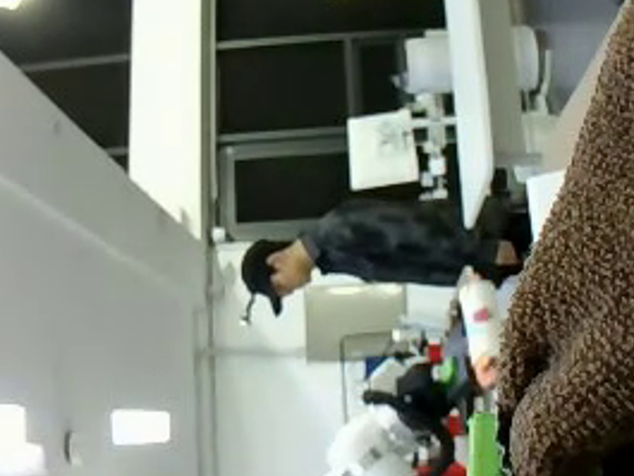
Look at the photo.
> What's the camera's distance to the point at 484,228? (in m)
2.28 m
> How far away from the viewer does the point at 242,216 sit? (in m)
6.23 m
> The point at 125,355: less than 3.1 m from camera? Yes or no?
no
